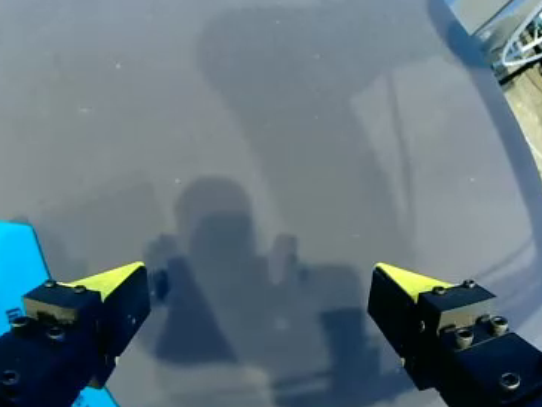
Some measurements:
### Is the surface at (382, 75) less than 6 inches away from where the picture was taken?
No

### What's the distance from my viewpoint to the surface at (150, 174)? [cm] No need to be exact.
28 centimetres

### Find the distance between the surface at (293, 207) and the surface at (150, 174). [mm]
140 millimetres

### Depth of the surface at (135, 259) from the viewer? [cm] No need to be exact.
28 centimetres

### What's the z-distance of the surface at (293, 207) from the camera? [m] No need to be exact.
0.30 metres

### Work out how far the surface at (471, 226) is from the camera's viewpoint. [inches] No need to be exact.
13 inches

